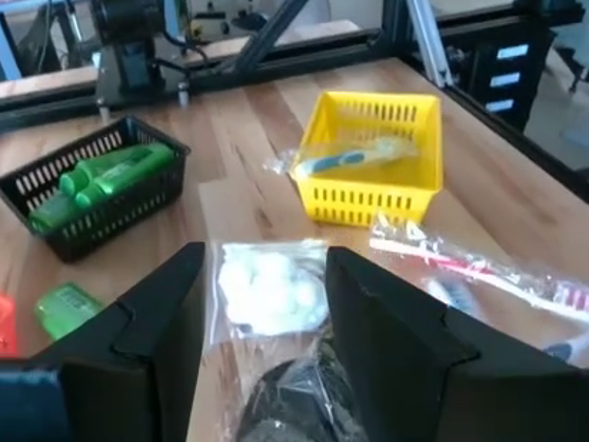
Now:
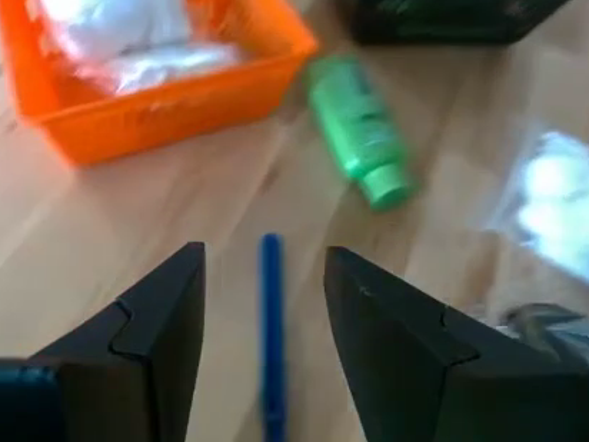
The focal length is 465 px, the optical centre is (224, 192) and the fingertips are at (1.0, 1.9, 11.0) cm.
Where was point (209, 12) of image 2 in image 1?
out of view
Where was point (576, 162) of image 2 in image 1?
[246, 254]
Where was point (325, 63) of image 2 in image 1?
[45, 299]
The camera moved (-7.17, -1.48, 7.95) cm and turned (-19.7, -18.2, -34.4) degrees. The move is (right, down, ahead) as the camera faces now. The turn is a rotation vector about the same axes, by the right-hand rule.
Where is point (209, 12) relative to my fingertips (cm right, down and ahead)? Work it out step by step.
In image 1: out of view, so can't triangulate
Depth by eye ≈ 31.1 cm
Right of the camera = (x − centre x) × depth / focal length = (209 − 224) × 31.1 / 465 = -1.0 cm
Down from the camera = (y − centre y) × depth / focal length = (12 − 192) × 31.1 / 465 = -12.0 cm
Offset = (right, down, depth) − fingertips = (-1.0, -12.0, 31.1) − (1.0, 1.9, 11.0) = (-2.0, -13.9, 20.1) cm
Between the fingers? no
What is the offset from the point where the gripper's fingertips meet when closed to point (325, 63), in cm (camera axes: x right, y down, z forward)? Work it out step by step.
In image 1: (45, 299)
Lens distortion: small
Without the rotation = (45, 299) rotated by (19.7, 18.2, 34.4) degrees = (212, 73)
Shift in x = 212 − 325 = -113 px
Pixels from centre = 212 − 224 = -12 px
Depth = (focal length × move right − pixels from centre × move ahead) / shift = (465 × (-7.17) − (-12) × 7.95) / (-113) = (-3334.05 − (-95.4)) / (-113) = -3238.65 / (-113) = 28.7 cm
Right of the camera = (x − centre x) × depth / focal length = (325 − 224) × 28.7 / 465 = 6.2 cm
Down from the camera = (y − centre y) × depth / focal length = (63 − 192) × 28.7 / 465 = -8.0 cm
Offset = (right, down, depth) − fingertips = (6.2, -8.0, 28.7) − (1.0, 1.9, 11.0) = (5.2, -9.9, 17.7) cm
Between the fingers? no
